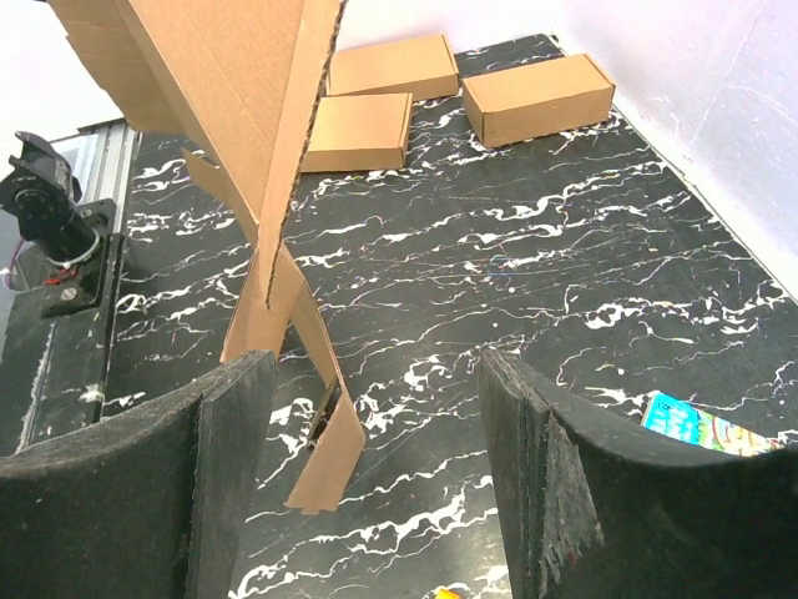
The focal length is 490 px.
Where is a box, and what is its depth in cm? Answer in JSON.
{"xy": [557, 94], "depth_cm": 64.4}
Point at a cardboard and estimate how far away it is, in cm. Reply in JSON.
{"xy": [362, 131], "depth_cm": 67.6}
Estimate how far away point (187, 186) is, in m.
0.701
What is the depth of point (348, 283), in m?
0.558
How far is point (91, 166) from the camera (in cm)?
76.5
